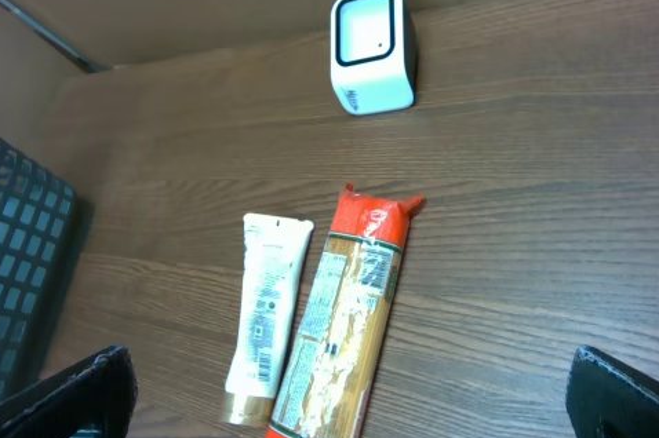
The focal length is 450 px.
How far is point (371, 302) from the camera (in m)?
0.404
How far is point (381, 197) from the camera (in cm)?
48.6
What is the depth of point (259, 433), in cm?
42.7
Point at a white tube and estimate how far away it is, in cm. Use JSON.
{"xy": [277, 236], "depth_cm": 46.8}
